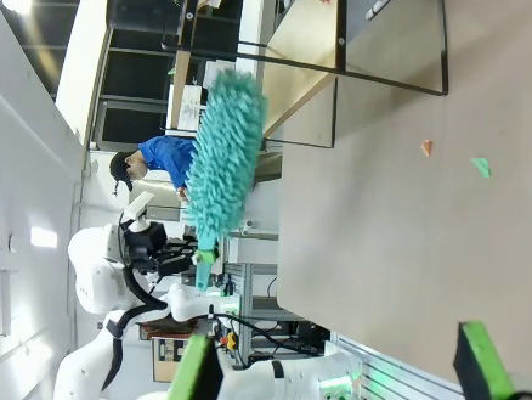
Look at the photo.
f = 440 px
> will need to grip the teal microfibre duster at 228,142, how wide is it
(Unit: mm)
Measured across, the teal microfibre duster at 228,142 comes to 99 mm.
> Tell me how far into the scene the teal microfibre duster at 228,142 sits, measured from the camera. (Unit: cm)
The estimated depth of the teal microfibre duster at 228,142 from the camera is 64.0 cm.
